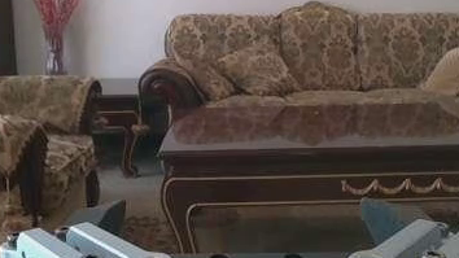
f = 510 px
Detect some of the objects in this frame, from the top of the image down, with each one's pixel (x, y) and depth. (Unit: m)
1. red flower vase: [55, 56]; 3.551 m
2. patterned throw pillow: [257, 70]; 3.199 m
3. patterned throw pillow: [208, 78]; 2.992 m
4. wooden side table: [119, 103]; 2.937 m

